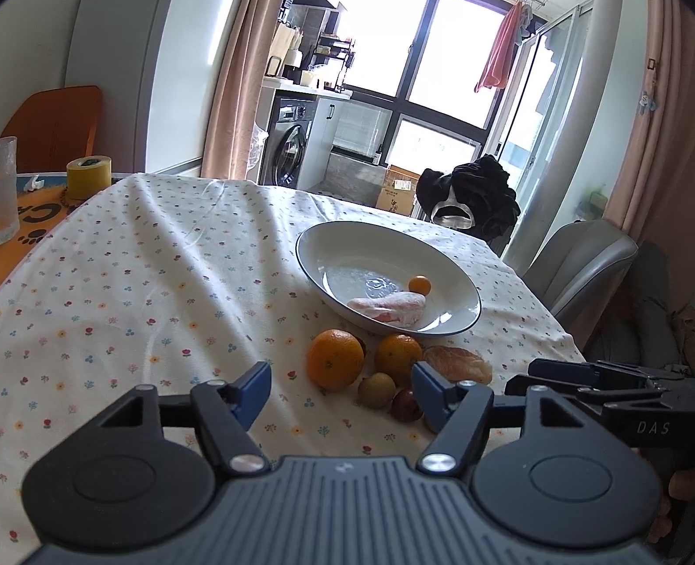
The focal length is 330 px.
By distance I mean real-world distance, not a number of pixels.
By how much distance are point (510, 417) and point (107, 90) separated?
1204 millimetres

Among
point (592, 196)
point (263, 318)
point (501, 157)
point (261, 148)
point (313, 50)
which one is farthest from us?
point (313, 50)

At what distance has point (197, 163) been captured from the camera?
1.100m

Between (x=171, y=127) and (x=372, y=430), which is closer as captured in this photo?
(x=372, y=430)

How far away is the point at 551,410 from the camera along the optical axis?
77mm

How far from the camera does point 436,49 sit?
2160 mm

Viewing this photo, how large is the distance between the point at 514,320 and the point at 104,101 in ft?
4.022

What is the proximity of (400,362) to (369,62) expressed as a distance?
295.5 centimetres

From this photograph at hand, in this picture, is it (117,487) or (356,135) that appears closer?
(117,487)

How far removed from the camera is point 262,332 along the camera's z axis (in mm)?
267

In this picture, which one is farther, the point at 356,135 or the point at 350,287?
the point at 356,135

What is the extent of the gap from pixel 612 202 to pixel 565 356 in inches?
42.12

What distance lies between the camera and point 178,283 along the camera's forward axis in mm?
277

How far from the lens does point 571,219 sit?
118.6cm

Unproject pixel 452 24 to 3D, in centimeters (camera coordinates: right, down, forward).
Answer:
(88.1, -216.1, 199.1)

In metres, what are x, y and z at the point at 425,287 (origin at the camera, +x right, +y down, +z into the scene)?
(0.087, 0.005, 0.361)

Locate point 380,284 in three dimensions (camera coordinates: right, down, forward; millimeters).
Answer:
(37, 3, 368)

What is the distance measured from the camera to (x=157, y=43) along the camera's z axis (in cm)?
62.0

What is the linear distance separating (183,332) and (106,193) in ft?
0.994

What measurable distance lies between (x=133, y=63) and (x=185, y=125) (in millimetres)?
312

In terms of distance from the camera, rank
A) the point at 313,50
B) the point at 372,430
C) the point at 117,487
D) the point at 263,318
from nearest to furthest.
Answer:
the point at 117,487, the point at 372,430, the point at 263,318, the point at 313,50

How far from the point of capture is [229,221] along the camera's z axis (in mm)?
410

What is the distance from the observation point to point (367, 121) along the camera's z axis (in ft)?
8.776
